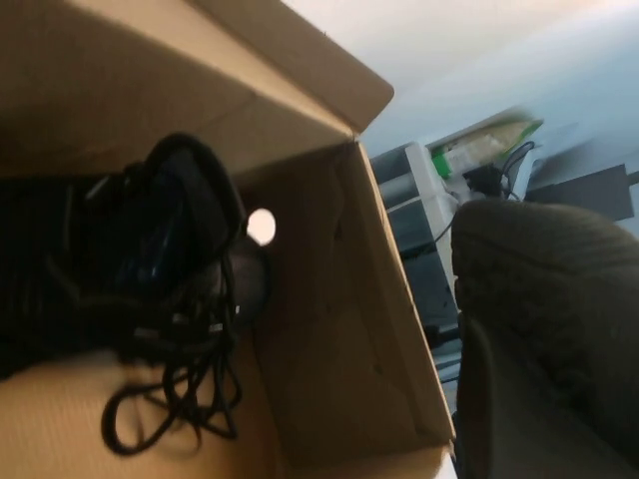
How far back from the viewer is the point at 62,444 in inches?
10.69

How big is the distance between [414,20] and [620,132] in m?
1.13

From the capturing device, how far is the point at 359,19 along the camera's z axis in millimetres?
735

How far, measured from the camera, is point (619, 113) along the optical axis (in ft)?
4.86

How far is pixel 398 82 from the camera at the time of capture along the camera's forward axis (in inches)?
37.26

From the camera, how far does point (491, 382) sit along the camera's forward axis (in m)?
0.09

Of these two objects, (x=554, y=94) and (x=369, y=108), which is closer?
(x=369, y=108)

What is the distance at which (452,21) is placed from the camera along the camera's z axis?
2.647 feet

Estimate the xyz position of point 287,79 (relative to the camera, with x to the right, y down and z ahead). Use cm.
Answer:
(-1.7, -10.3, 35.7)

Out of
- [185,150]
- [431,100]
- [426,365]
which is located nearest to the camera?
[185,150]

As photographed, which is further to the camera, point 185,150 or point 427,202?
point 427,202

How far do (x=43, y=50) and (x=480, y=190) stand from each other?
1356 mm

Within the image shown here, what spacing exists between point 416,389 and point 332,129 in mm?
156

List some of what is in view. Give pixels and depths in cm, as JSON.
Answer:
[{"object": "flap lid", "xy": [280, 59], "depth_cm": 36.5}]

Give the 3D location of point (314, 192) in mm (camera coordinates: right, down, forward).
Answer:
(-1, -38, 379)

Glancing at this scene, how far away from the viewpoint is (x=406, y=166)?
51.14 inches

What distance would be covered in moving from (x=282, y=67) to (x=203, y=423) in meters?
0.21

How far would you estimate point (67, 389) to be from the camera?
11.18 inches
